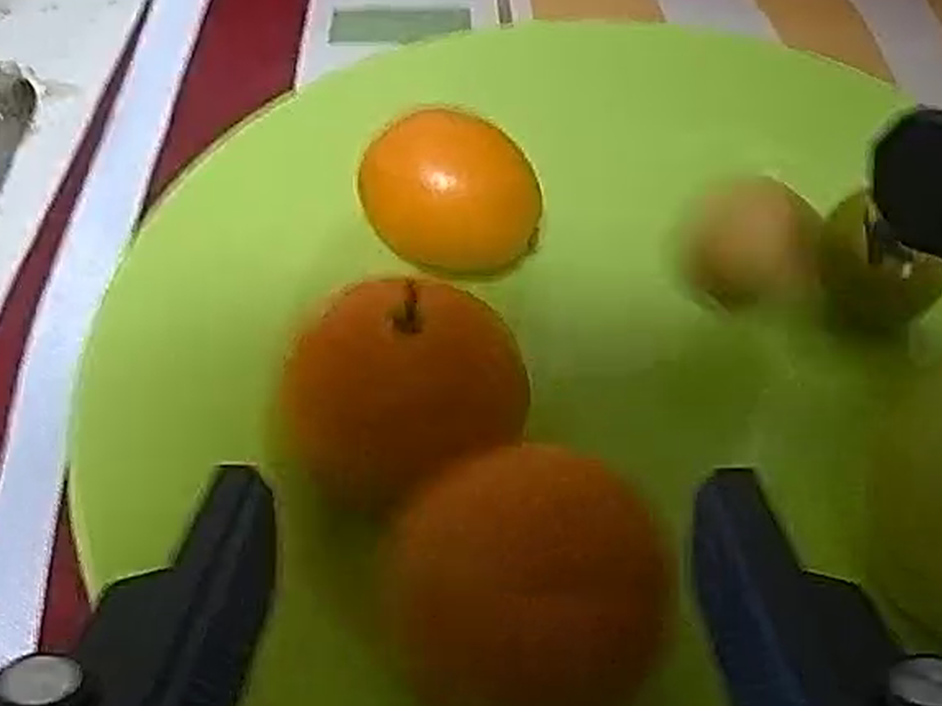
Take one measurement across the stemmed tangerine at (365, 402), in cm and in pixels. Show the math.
Real span ≈ 4.2 cm
Edges: (280, 452), (505, 323)
Span in pixels = sqrt((505 - 280)^2 + (452 - 323)^2) = 259 px
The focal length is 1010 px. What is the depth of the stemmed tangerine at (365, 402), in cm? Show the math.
Depth = focal length * real span / span in pixels = 1010 * 4.2 / 259 = 16.4 cm
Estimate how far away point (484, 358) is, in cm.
15.7
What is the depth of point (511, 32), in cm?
25.0
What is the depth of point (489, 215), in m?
0.195
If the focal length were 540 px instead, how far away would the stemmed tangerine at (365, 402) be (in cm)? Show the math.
Depth = focal length * real span / span in pixels = 540 * 4.2 / 259 = 8.8 cm
